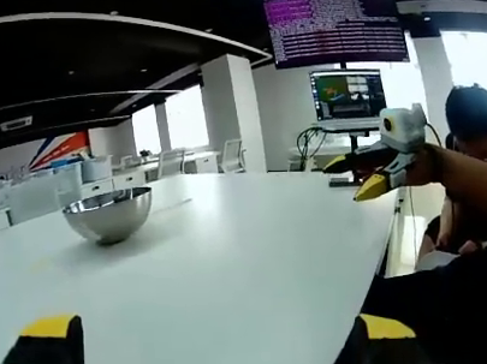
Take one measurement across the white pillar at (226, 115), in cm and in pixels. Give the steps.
Real size: about 103.5 cm
Endpoints: (205, 119), (258, 111)
Size in pixels = sqrt((258 - 205)^2 + (119 - 111)^2) = 54 px
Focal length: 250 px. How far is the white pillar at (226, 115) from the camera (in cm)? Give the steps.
Distance = focal length * real size / size in pixels = 250 * 103.5 / 54 = 479.2 cm
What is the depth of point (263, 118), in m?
5.14
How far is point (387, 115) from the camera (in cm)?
32.7
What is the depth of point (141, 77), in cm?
481.8
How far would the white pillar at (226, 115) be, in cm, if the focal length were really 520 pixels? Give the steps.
Distance = focal length * real size / size in pixels = 520 * 103.5 / 54 = 996.7 cm
